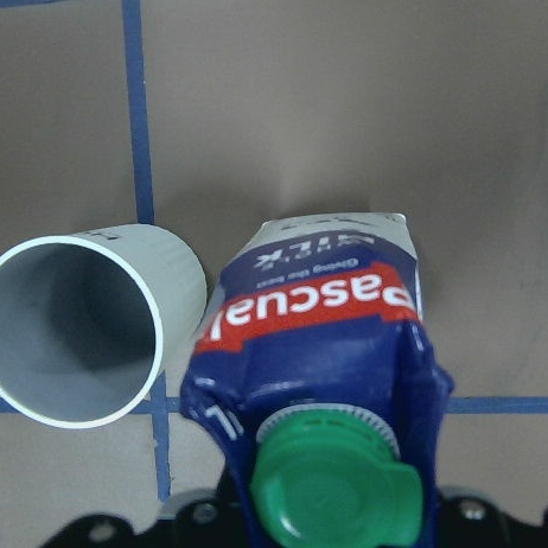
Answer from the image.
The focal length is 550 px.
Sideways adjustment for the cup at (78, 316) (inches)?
Left 4.8 in.
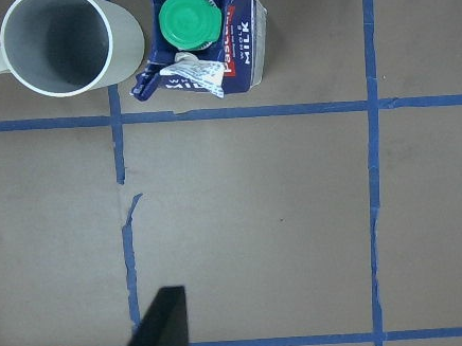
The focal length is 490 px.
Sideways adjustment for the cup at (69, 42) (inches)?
Left 8.8 in.
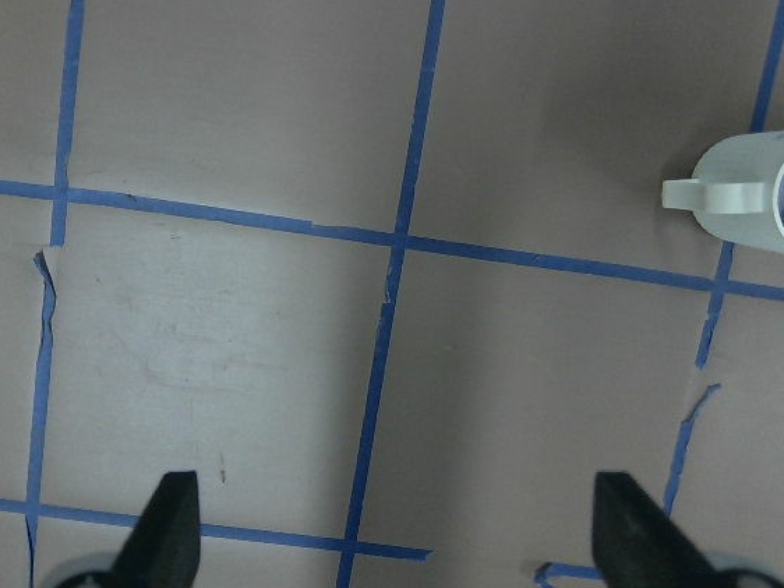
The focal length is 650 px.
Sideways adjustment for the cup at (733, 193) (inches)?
Right 8.7 in.
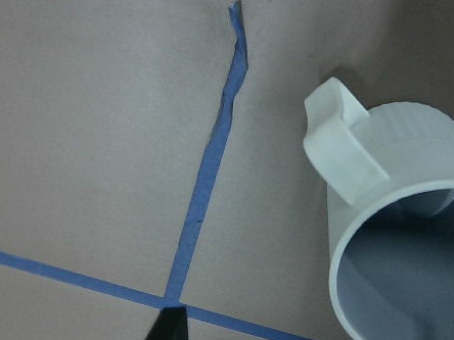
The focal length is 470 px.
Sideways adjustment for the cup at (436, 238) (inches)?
Right 2.2 in.
